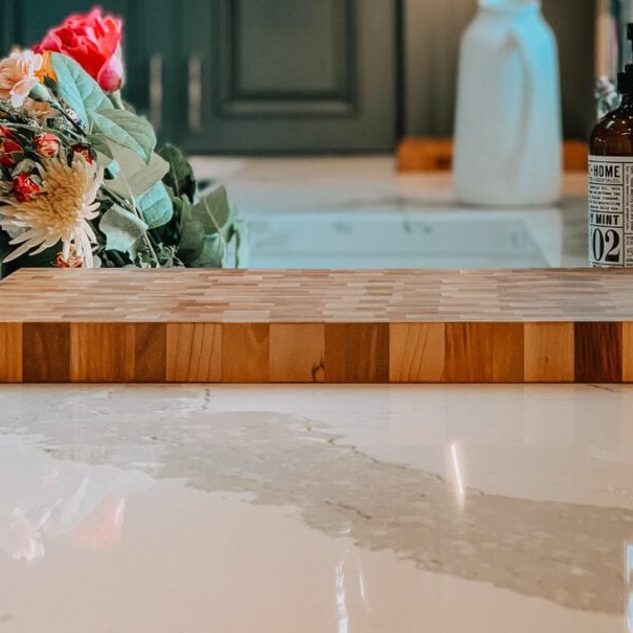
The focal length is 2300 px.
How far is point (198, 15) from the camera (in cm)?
369.2
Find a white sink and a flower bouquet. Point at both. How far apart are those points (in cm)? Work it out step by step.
White sink: at (403, 241), depth ≈ 270.3 cm
Flower bouquet: at (16, 190), depth ≈ 153.8 cm
Gap in the image plane ≈ 29.7 cm
Depth gap = 270.3 − 153.8 = 116.5 cm
Straight-line distance = √(gap in the image plane² + depth gap²) = √(29.7² + 116.5²) = 120.2 cm
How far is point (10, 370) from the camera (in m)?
1.432
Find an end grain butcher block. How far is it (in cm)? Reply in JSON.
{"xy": [356, 326], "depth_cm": 140.9}
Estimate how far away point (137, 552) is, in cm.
111.6
